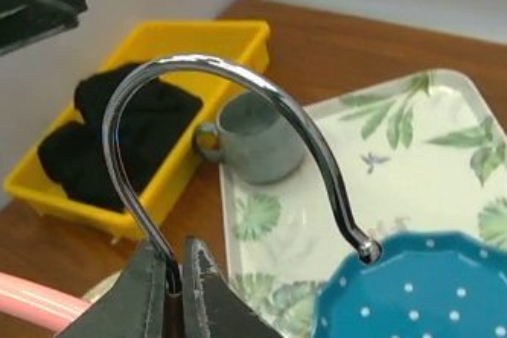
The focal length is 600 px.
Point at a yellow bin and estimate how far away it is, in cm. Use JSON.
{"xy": [232, 38], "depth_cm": 89.0}
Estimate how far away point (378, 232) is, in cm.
60.7
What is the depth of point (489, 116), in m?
0.64
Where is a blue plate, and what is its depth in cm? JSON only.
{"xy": [448, 303], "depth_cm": 51.8}
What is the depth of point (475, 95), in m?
0.67
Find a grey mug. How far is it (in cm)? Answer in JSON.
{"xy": [262, 148], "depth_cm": 66.1}
